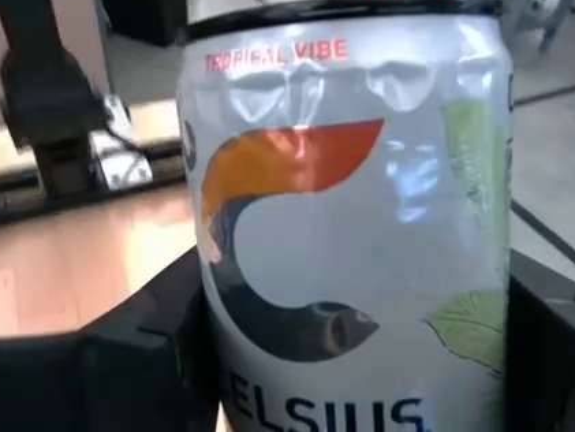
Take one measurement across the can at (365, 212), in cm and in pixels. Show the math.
Physical size ≈ 5.1 cm
Edges: (195, 212), (507, 212)
Apparent size = 507 − 195 = 312 px
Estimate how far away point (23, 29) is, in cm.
36.9
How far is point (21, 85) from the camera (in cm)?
38.9
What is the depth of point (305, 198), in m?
0.06
